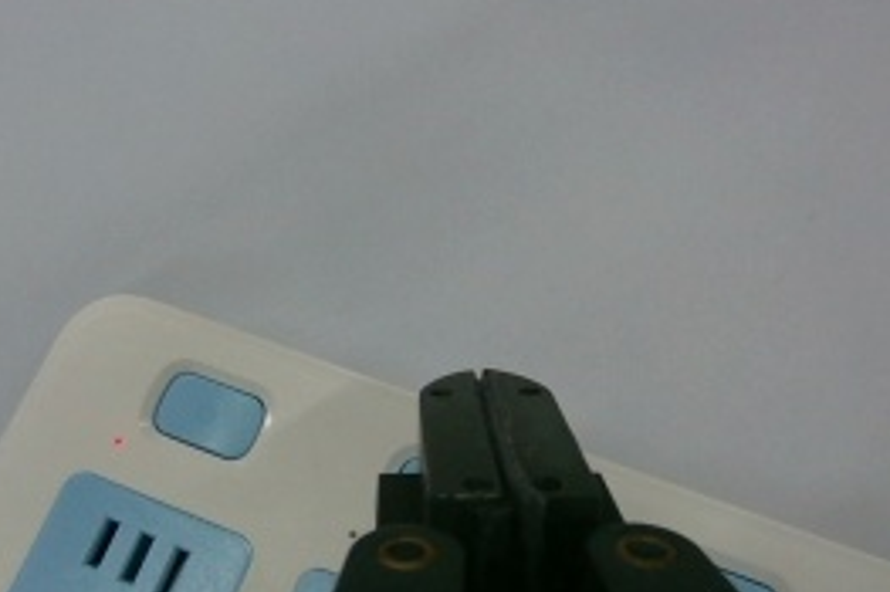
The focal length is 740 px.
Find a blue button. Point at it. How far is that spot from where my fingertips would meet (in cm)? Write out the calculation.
Where the fingertips would meet: at (482, 431), depth ~ 11.4 cm
Blue button: at (208, 414), depth ~ 12.2 cm
Ahead = object depth - fingertip depth = 12.2 - 11.4 = 0.8 cm
Right of the fingertips ~ -4.5 cm
Down from the fingertips ~ -0.2 cm
Total distance = sqrt(ahead**2 + right**2 + down**2) = sqrt(0.8**2 + (-4.5)**2 + (-0.2)**2) = 4.6 cm
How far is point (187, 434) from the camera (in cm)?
12.1
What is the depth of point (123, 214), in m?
0.171
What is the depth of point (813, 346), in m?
0.151
